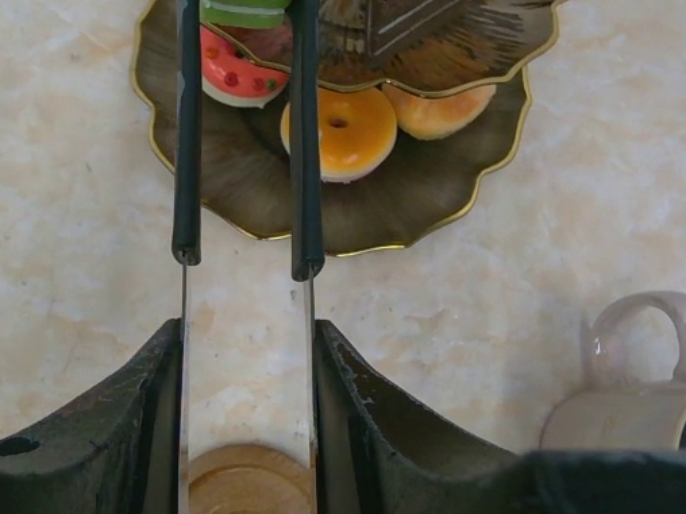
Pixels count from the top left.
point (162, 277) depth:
351 mm.
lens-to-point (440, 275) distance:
380 mm.
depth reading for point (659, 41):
455 mm.
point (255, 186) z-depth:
351 mm.
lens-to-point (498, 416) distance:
361 mm.
